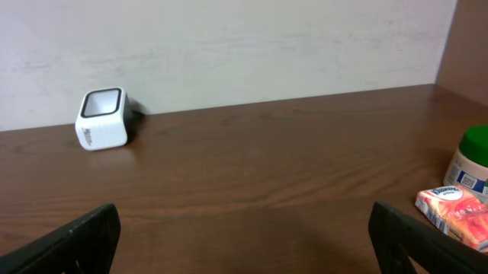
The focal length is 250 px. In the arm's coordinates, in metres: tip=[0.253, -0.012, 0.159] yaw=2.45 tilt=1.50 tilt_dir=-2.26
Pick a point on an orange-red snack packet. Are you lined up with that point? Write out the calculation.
Orange-red snack packet: at (453, 208)
Going straight down, the gripper lands: below the picture
Gap right in the picture: about 0.214 m
Gap up in the picture: about 0.130 m
Picture right, in the arm's axes = (cos(yaw), sin(yaw)) = (cos(2.45), sin(2.45)) = (-0.770, 0.638)
Picture up, in the arm's axes = (-sin(yaw), cos(yaw)) = (-0.638, -0.770)
Move = gap right * picture right + gap up * picture up = 0.214 * (-0.770, 0.638) + 0.130 * (-0.638, -0.770) = (-0.248, 0.036) m
New position = tip + move = (0.253, -0.012) + (-0.248, 0.036) = (0.005, 0.024) m
Distance to move = sqrt((-0.248)^2 + 0.036^2) = 0.251 m
Lined up (within 0.02 m)? 0.251 >= 0.02, so no
